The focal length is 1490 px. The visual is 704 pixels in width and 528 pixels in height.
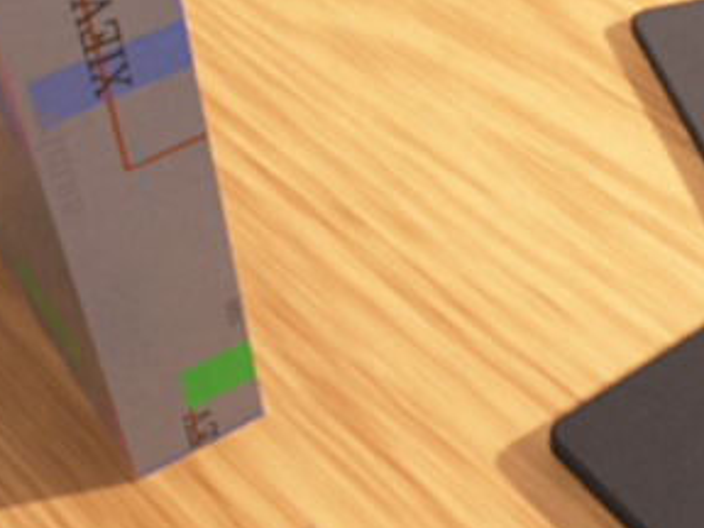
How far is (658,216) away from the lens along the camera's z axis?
0.651m

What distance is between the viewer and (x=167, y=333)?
532mm

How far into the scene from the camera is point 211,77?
737mm

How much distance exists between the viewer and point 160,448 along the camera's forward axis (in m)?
0.570
